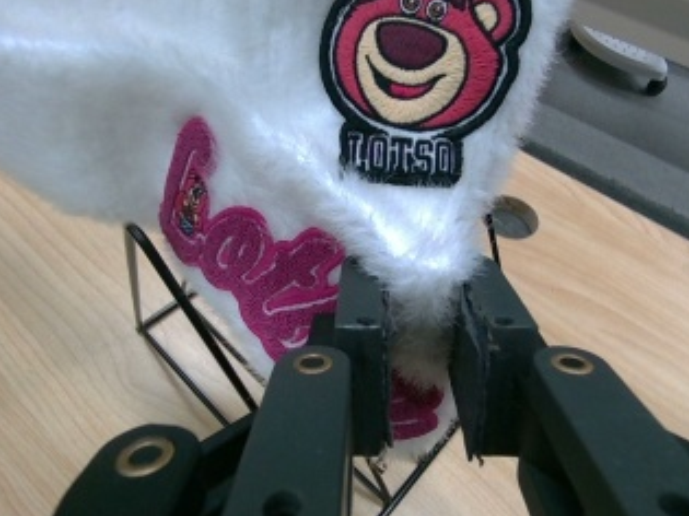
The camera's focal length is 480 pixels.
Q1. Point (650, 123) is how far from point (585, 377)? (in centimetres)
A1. About 171.8 centimeters.

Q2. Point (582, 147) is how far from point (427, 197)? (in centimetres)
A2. About 146.8 centimeters.

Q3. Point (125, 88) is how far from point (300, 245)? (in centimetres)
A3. About 5.4 centimeters.

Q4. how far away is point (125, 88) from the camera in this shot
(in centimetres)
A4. About 10.9 centimeters.

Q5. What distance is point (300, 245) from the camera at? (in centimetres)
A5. About 10.1 centimeters.

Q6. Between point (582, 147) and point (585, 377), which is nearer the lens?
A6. Point (585, 377).

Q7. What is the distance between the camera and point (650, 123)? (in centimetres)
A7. About 143.5 centimeters.

